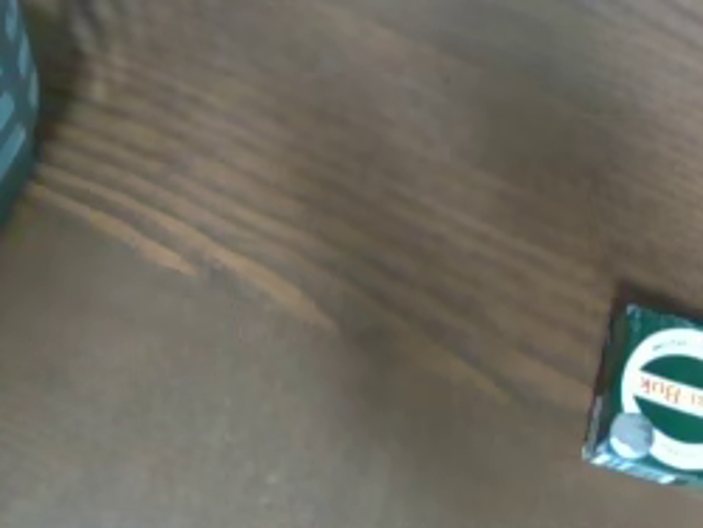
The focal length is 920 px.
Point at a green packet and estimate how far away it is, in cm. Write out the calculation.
Position in the image: (690, 374)
Opposite edges: (666, 481), (700, 324)
Size in the image = √((700 − 666)² + (481 − 324)²) = 161 px
Real size ≈ 6.4 cm
Depth = focal length × real size ÷ size in the image = 920 × 6.4 ÷ 161 = 36.6 cm
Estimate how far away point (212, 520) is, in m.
0.350
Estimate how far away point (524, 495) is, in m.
0.366
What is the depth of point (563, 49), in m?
0.429
